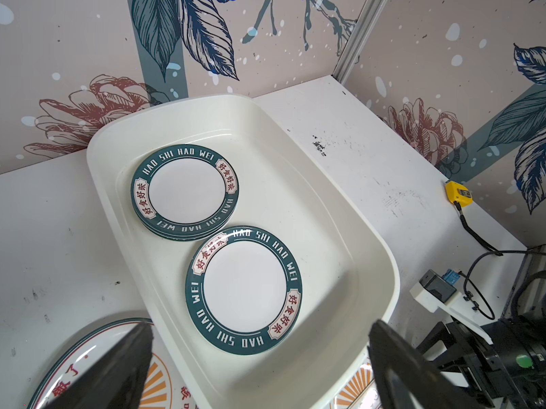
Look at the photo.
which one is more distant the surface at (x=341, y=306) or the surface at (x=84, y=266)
the surface at (x=341, y=306)
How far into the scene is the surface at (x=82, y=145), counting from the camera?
roughly 42.3 centimeters
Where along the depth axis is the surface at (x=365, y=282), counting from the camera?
roughly 39.8 centimeters
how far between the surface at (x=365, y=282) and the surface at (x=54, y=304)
roughly 45.8 centimeters
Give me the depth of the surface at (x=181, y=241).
roughly 35.7 centimeters
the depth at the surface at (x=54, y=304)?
roughly 29.2 centimeters
